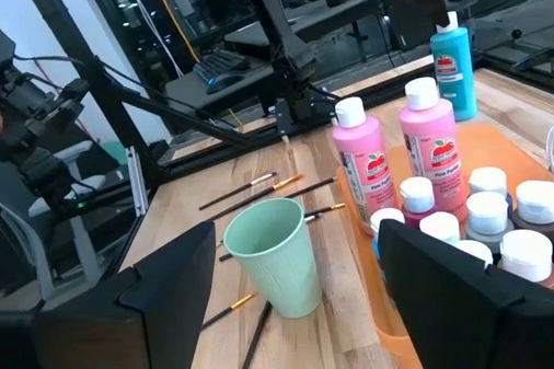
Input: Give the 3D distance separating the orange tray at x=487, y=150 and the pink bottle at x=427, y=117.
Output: ~14.7 centimetres
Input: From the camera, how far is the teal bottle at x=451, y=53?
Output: ~51.5 centimetres
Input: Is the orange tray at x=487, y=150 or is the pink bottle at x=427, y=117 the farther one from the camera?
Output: the orange tray
